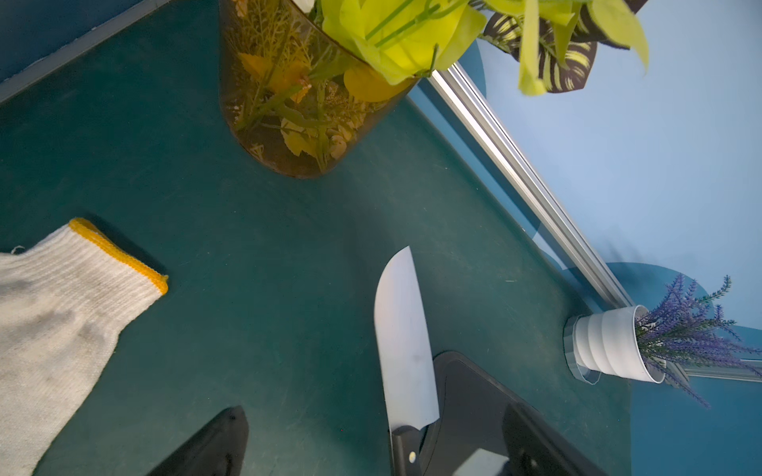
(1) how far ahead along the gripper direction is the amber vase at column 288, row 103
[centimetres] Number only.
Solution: 18.9
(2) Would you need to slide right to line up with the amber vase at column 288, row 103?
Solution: no
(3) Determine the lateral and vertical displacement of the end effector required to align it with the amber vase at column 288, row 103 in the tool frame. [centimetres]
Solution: left by 7.3, up by 9.1
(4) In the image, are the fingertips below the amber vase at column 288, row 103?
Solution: yes
